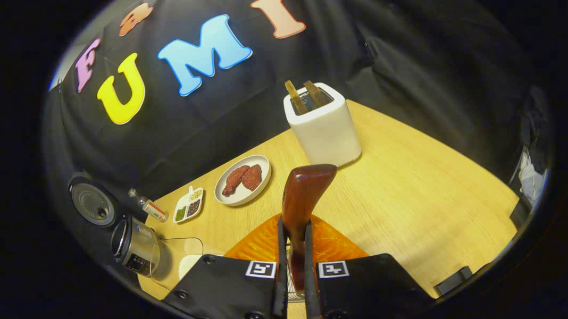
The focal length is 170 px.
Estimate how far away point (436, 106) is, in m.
0.50
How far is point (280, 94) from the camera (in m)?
0.73
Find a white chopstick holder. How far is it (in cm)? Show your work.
Location: (324, 126)
Edges: (293, 131), (349, 111)
Span in pixels = √((349 − 293)² + (131 − 111)²) = 59 px
Physical span ≈ 11.4 cm
Depth = focal length × physical span / span in pixels = 170 × 11.4 / 59 = 32.8 cm
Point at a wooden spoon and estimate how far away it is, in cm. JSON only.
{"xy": [302, 204], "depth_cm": 10.2}
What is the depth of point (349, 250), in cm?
8.3
